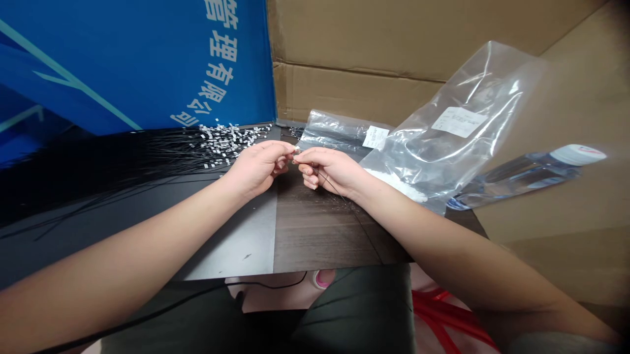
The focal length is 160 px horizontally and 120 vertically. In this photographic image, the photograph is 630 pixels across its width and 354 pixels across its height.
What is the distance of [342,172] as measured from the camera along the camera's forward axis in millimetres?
224

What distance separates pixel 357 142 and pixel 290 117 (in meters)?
0.20

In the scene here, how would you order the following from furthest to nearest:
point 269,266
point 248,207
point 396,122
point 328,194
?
point 396,122 → point 328,194 → point 248,207 → point 269,266

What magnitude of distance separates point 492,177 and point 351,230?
0.25 meters

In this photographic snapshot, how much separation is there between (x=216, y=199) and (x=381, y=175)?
1.023ft

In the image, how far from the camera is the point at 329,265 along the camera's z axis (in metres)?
0.22

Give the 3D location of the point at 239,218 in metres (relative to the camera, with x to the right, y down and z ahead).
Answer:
(-0.118, 0.090, 0.262)

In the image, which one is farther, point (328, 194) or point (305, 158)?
point (328, 194)

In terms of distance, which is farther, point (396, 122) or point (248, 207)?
point (396, 122)

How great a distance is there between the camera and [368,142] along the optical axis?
38.1 centimetres

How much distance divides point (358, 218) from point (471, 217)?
22.9 centimetres

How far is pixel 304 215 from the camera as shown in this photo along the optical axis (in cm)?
27.4

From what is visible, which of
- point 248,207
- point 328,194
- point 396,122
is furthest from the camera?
point 396,122

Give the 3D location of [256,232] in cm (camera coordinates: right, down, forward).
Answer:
(-8.3, 11.4, 24.9)

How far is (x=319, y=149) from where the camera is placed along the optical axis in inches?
10.57

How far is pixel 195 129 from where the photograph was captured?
35.0 centimetres

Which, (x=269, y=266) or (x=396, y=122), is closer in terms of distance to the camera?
(x=269, y=266)

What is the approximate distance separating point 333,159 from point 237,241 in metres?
0.22

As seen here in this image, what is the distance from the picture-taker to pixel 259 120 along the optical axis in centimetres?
44.2

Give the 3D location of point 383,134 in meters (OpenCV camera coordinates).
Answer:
(0.185, -0.141, 0.386)

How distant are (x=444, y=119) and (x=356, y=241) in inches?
12.95

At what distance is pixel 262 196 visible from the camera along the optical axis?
0.29 metres

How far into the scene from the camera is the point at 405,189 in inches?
12.59
